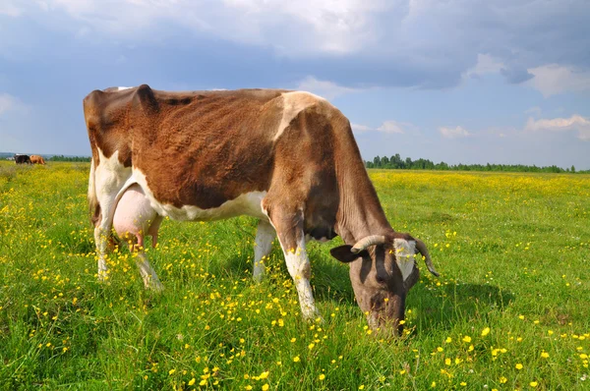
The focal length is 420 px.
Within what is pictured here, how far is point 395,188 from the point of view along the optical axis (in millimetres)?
23672

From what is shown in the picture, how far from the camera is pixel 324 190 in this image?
15.3 feet

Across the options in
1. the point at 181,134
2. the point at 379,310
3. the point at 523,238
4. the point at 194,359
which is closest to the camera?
the point at 194,359

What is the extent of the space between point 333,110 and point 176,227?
4971 mm

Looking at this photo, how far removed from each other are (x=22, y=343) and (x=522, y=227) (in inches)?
467

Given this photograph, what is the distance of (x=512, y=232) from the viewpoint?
11.0 m

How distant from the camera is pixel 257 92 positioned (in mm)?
5297

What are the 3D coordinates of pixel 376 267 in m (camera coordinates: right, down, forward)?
(0.83, 0.74, 4.23)

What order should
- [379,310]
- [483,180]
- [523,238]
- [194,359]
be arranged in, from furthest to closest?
[483,180]
[523,238]
[379,310]
[194,359]

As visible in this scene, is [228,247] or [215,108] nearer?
[215,108]

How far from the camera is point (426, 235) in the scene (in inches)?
406

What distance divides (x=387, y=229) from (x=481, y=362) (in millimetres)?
1525

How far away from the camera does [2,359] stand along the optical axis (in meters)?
3.34

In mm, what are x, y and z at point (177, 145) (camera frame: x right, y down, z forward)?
(-1480, -625, 5227)

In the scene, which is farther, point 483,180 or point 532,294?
point 483,180

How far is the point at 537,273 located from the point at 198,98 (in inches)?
242

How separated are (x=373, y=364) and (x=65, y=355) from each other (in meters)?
2.69

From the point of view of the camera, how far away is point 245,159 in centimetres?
486

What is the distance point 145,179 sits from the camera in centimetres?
545

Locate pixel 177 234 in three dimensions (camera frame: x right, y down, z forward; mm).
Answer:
(-2327, 769, 8219)

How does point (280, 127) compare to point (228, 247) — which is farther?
point (228, 247)

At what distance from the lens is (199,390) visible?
3.00 metres

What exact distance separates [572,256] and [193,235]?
7.66 meters
